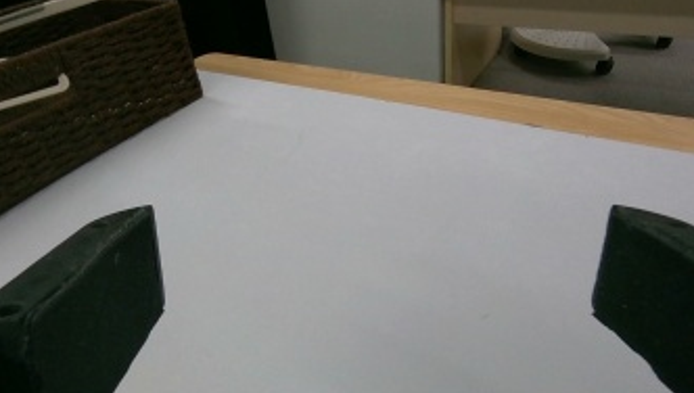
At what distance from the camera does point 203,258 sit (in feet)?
1.12

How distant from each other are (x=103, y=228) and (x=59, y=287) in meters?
0.02

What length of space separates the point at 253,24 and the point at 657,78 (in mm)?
1473

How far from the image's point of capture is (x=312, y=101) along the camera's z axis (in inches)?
20.58

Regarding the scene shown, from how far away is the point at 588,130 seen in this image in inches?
17.34

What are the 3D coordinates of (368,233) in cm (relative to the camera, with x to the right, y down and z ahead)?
(1.6, 2.7, 34.2)

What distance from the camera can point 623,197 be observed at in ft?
1.10

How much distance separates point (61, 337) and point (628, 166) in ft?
1.32

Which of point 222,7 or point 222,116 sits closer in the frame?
point 222,116

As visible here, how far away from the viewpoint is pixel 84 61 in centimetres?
44.0

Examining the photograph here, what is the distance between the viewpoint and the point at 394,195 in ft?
1.22

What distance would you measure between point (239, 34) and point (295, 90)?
123.0 cm

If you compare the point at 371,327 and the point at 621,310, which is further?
the point at 371,327

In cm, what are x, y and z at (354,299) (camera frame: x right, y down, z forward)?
(0.5, 6.7, 29.5)

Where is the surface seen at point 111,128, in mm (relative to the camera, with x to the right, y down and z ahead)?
(-254, -73, 482)

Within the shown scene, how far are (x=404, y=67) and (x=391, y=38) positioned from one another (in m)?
0.11

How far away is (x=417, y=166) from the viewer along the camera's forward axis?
40.0cm

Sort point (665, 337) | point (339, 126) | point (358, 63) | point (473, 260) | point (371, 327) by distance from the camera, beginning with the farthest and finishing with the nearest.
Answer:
point (358, 63), point (339, 126), point (473, 260), point (371, 327), point (665, 337)

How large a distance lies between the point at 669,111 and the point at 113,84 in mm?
1640

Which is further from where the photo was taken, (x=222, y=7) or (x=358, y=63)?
(x=358, y=63)

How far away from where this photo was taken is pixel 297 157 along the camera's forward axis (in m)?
0.43

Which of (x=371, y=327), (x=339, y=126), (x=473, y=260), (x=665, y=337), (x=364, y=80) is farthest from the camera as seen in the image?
(x=364, y=80)

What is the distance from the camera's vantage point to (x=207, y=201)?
1.298ft
